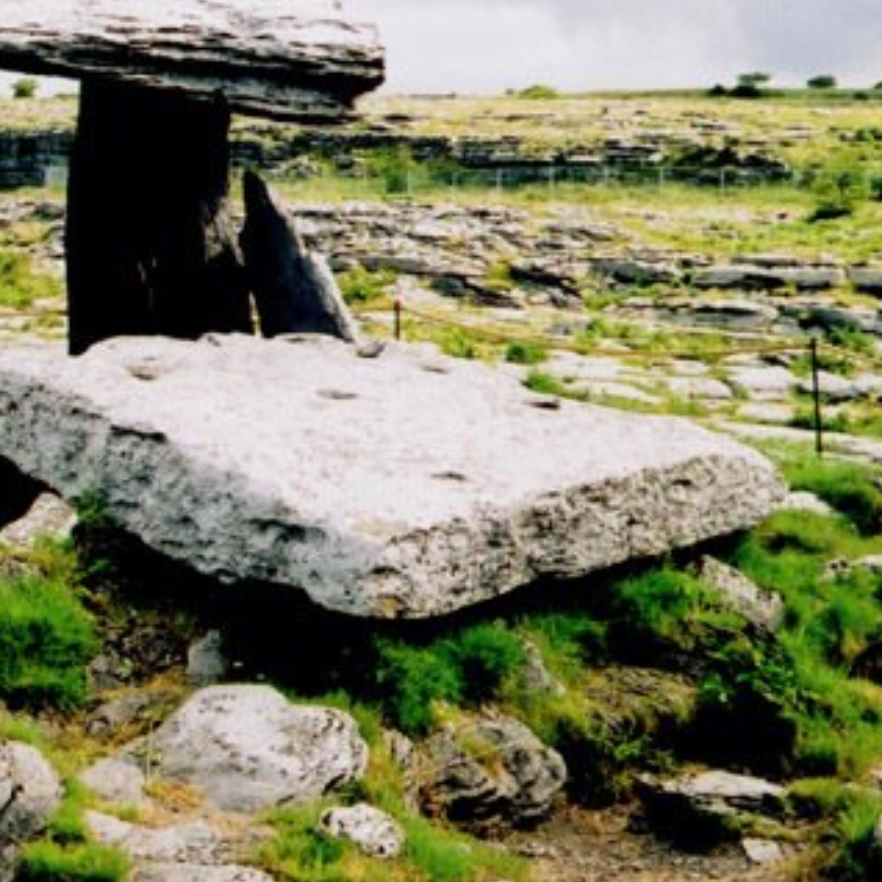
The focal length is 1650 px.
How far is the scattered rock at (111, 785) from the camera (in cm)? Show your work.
Edges: (76, 778), (145, 778)
True size ≈ 28.8 cm
Size in the image = 145 - 76 = 69 px
Depth = focal length * true size / size in the image = 1650 * 28.8 / 69 = 688.7 cm
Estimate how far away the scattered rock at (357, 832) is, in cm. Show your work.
Edges: (324, 811), (402, 849)
True size ≈ 34.4 cm
Size in the image = sqrt((402 - 324)^2 + (849 - 811)^2) = 87 px
Depth = focal length * true size / size in the image = 1650 * 34.4 / 87 = 652.4 cm
